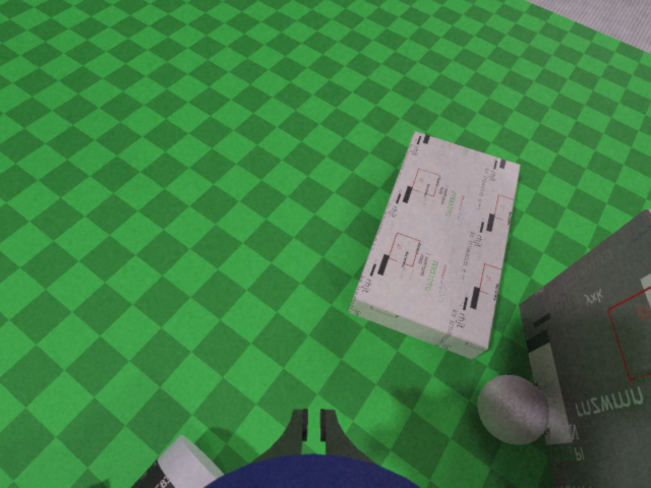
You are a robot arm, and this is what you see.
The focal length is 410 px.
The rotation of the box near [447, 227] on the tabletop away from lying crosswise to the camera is 69°.
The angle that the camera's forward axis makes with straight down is 30°.
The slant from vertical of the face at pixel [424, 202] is 90°.
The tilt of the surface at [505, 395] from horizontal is 37°.
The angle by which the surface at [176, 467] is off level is 22°.
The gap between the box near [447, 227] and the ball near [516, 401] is 0.017 m.
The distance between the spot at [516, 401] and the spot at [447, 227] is 0.125 m.
